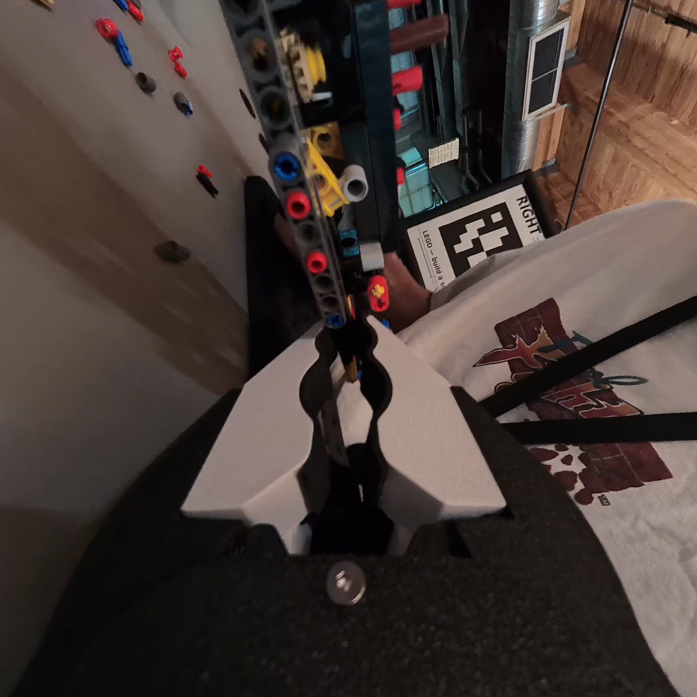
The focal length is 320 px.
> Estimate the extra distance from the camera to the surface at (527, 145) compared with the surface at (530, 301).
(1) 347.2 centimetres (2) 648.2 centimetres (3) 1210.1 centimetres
(1)
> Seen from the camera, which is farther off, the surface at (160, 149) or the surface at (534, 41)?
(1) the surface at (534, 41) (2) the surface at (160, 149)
(1)
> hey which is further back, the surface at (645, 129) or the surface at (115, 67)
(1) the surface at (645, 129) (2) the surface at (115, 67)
(1)
